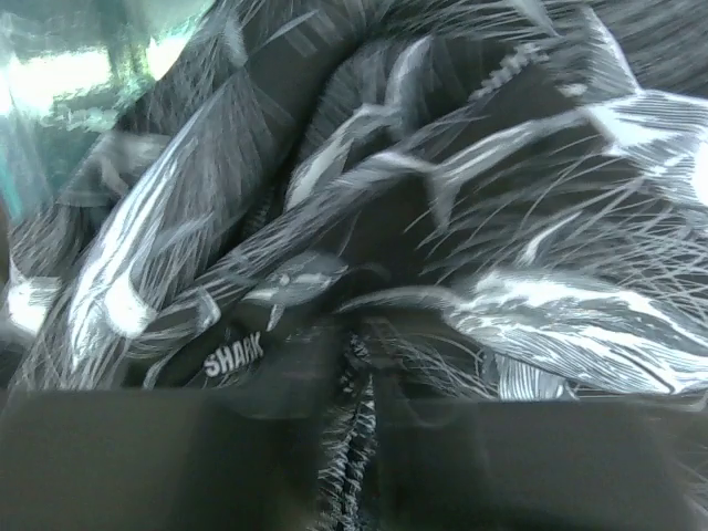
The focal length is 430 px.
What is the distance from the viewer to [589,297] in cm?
12.4

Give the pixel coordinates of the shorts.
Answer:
[443, 211]

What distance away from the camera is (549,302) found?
0.123 metres
